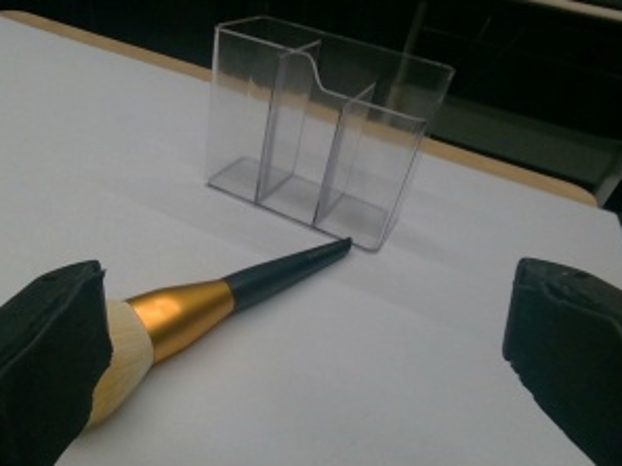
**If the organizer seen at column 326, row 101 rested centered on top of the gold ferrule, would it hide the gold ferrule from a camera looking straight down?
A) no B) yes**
B

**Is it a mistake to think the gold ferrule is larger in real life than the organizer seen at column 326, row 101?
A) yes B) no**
A

